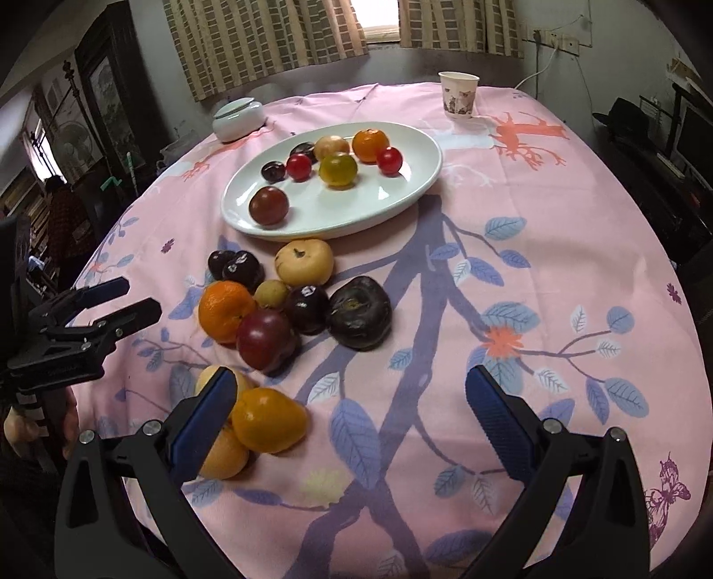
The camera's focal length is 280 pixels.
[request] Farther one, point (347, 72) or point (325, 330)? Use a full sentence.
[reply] As for point (347, 72) and point (325, 330), the farther away is point (347, 72).
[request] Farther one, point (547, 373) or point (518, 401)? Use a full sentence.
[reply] As for point (547, 373) and point (518, 401), the farther away is point (547, 373).
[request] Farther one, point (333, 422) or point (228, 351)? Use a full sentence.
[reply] As for point (333, 422) and point (228, 351), the farther away is point (228, 351).
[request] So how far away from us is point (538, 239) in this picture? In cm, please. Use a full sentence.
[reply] Point (538, 239) appears at a camera distance of 19.2 cm.
